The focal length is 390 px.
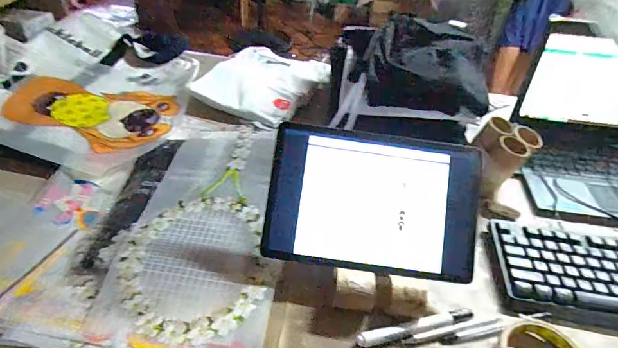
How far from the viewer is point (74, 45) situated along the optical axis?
2.647ft

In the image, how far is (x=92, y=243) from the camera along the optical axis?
0.491 meters

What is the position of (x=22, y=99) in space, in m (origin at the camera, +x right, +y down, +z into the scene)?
(-0.504, -0.131, 0.689)

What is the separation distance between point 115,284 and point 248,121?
0.386 m

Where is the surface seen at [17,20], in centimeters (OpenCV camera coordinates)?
(-56.3, -29.7, 75.6)

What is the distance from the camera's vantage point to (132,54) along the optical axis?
2.831 ft

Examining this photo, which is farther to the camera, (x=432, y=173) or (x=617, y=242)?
(x=617, y=242)

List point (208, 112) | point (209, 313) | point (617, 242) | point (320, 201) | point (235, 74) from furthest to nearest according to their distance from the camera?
point (235, 74) > point (208, 112) > point (617, 242) > point (320, 201) > point (209, 313)

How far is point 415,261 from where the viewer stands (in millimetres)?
457

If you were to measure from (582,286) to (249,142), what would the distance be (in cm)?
50.6

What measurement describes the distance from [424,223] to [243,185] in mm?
261

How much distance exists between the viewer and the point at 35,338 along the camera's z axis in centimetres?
40.3

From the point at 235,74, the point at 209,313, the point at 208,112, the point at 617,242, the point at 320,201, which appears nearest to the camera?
the point at 209,313

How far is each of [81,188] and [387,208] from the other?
17.71 inches

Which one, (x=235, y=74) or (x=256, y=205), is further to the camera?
(x=235, y=74)

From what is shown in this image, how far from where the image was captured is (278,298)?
44.8 centimetres

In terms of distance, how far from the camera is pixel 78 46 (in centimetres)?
81.1

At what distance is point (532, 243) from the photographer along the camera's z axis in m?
0.538

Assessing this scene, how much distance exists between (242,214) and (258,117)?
26.8cm

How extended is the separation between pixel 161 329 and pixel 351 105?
0.396 m

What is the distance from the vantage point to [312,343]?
16.57 inches

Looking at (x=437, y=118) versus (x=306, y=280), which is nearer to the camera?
(x=306, y=280)

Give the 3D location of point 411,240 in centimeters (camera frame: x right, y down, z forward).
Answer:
(12.1, 7.8, 46.1)
